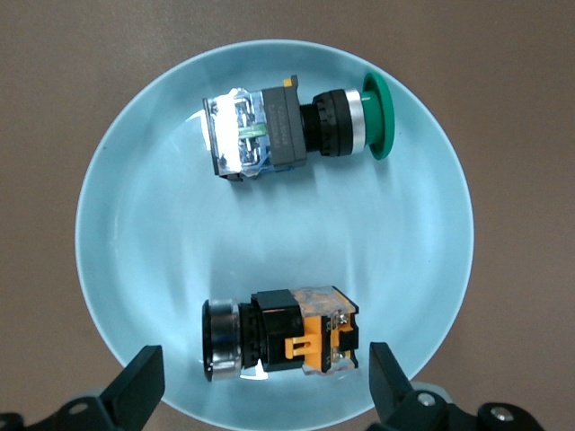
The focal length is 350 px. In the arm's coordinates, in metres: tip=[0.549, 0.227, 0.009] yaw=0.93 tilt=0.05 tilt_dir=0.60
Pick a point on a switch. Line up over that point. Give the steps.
Switch: pixel (279, 336)
Spot straight below the gripper: (268, 350)
Offset right in the image ≈ 0.006 m
Offset up in the image ≈ 0.014 m
Image right, in the arm's axes = (cos(yaw), sin(yaw)) = (cos(0.93), sin(0.93)) = (0.598, 0.802)
Image up, in the arm's axes = (-sin(yaw), cos(yaw)) = (-0.802, 0.598)
Move = offset right * image right + offset up * image up = 0.006 * (0.598, 0.802) + 0.014 * (-0.802, 0.598) = (-0.008, 0.013) m
Target = tip + move = (0.549, 0.227) + (-0.008, 0.013) = (0.541, 0.240) m
Length of the move = sqrt((-0.008)^2 + 0.013^2) = 0.015 m
Lined up before moving (within 0.02 m)? 0.015 < 0.02, so yes
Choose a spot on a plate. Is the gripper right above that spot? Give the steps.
Plate: pixel (181, 251)
Spot straight below the gripper: (268, 350)
Offset right in the image ≈ -0.043 m
Offset up in the image ≈ 0.046 m
Image right, in the arm's axes = (cos(yaw), sin(yaw)) = (cos(0.93), sin(0.93)) = (0.598, 0.802)
Image up, in the arm's axes = (-sin(yaw), cos(yaw)) = (-0.802, 0.598)
Move = offset right * image right + offset up * image up = -0.043 * (0.598, 0.802) + 0.046 * (-0.802, 0.598) = (-0.063, -0.007) m
Target = tip + move = (0.549, 0.227) + (-0.063, -0.007) = (0.486, 0.220) m
Length of the move = sqrt((-0.063)^2 + (-0.007)^2) = 0.063 m
Lined up (within 0.02 m)? 0.063 >= 0.02, so no
